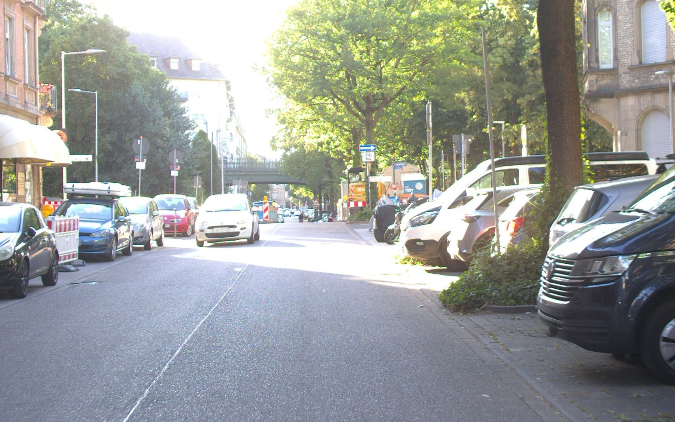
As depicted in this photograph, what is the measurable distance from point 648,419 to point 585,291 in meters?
1.45

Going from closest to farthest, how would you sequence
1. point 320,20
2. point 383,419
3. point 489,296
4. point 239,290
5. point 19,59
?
1. point 383,419
2. point 489,296
3. point 239,290
4. point 19,59
5. point 320,20

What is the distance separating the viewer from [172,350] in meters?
11.6

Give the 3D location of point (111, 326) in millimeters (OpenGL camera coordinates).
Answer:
(-2635, -1399, -14222)

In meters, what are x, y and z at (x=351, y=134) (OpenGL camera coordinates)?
(0.91, 4.07, -68.38)

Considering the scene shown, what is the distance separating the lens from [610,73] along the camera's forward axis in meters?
41.0

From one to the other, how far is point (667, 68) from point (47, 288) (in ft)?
83.1

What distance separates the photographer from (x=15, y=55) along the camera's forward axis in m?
38.6

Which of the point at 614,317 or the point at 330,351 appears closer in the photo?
the point at 614,317

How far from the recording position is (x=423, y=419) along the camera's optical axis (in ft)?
27.4

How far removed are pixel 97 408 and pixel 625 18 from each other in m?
35.3

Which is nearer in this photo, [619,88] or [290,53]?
[619,88]

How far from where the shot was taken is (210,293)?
1833 cm

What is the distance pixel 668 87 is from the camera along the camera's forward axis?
39250 millimetres

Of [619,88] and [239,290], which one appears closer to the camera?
[239,290]

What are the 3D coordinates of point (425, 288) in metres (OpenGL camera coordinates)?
(1.43, -1.28, -18.98)

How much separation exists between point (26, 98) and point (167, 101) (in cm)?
3424

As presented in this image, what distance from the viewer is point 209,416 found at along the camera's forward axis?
836 centimetres

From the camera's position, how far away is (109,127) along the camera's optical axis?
7063 centimetres

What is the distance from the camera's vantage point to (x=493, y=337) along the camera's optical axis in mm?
12543

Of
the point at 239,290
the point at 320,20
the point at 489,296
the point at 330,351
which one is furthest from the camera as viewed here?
the point at 320,20

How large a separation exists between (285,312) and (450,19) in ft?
122

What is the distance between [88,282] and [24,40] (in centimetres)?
2008
